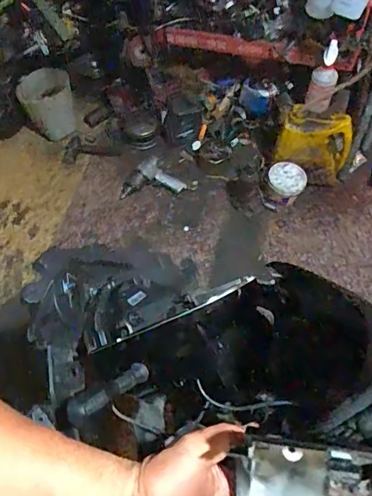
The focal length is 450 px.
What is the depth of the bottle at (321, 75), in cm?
135.1
